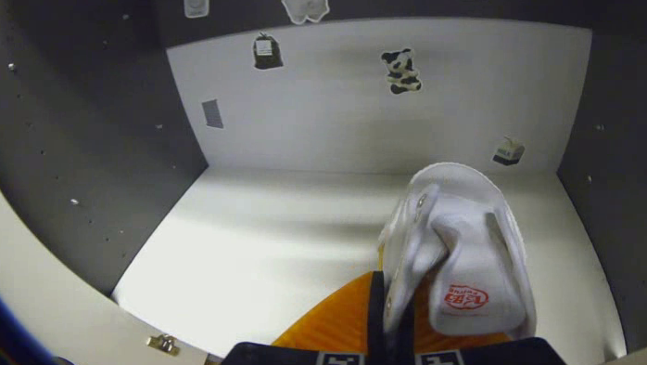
Pixel x=274, y=56 and pixel x=463, y=32: distance? Report lengths in cm. A rough figure will do.
Answer: 19 cm
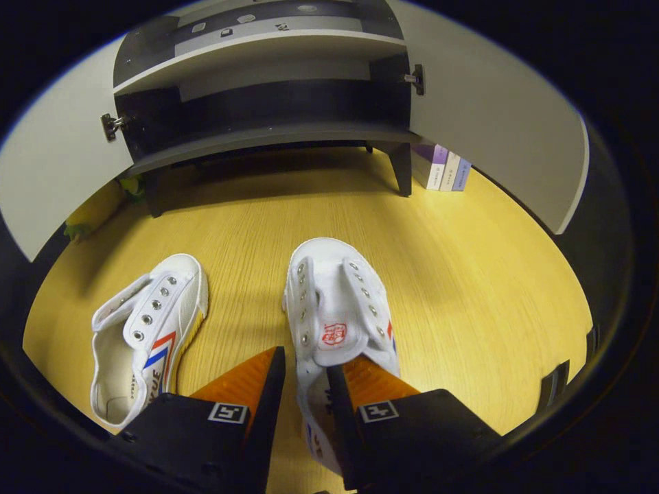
Pixel x=248, y=239 and pixel x=288, y=226: distance? Report lengths in cm. A rough figure will do.
Answer: 6 cm
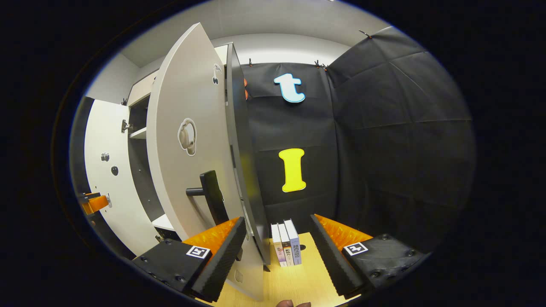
Pixel x=344, y=120 and pixel x=321, y=166: distance? Report lengths in cm. A rough figure will do.
Answer: 37 cm
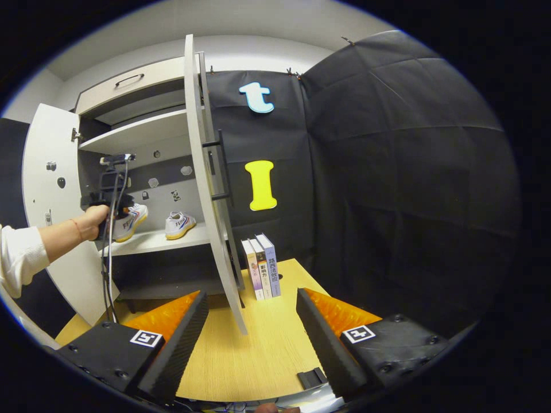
Pixel x=362, y=237 and pixel x=162, y=167: distance? Report lengths in cm. A rough figure will do.
Answer: 99 cm
